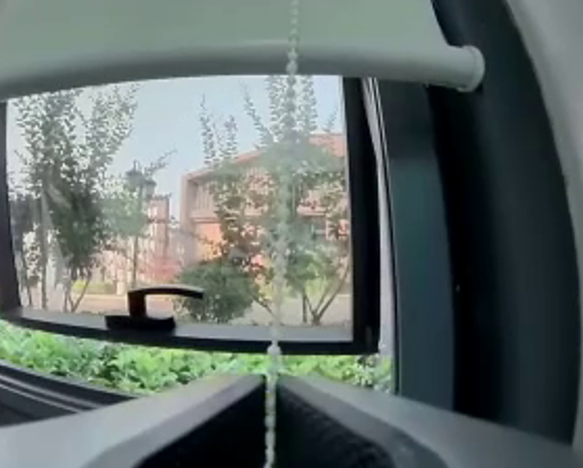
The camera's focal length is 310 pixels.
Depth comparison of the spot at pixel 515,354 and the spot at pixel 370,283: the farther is the spot at pixel 370,283.
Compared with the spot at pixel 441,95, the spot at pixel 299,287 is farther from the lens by twenty-four centimetres.
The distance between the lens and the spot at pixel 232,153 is forty-two centimetres.
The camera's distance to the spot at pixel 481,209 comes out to fifteen centimetres.
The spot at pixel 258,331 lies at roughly forty-two centimetres from the camera.
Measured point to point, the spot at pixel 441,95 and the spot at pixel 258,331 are thirty-five centimetres apart.
